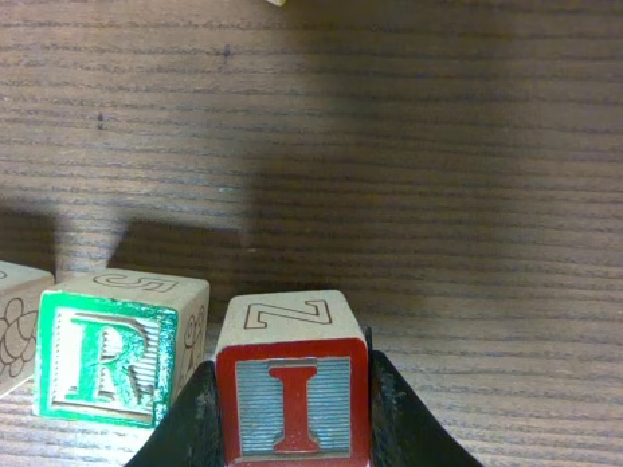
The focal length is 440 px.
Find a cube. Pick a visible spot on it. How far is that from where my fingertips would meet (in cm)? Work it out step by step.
Where the fingertips would meet: pixel (280, 399), depth ~ 9.5 cm
Cube: pixel (122, 317), depth ~ 8.9 cm
Ahead = object depth - fingertip depth = 8.9 - 9.5 = -0.6 cm
Right of the fingertips ~ -3.2 cm
Down from the fingertips ~ -1.9 cm
Total distance = sqrt(ahead**2 + right**2 + down**2) = sqrt((-0.6)**2 + (-3.2)**2 + (-1.9)**2) = 3.8 cm
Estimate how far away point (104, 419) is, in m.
0.091
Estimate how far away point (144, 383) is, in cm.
9.0
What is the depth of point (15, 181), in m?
0.119
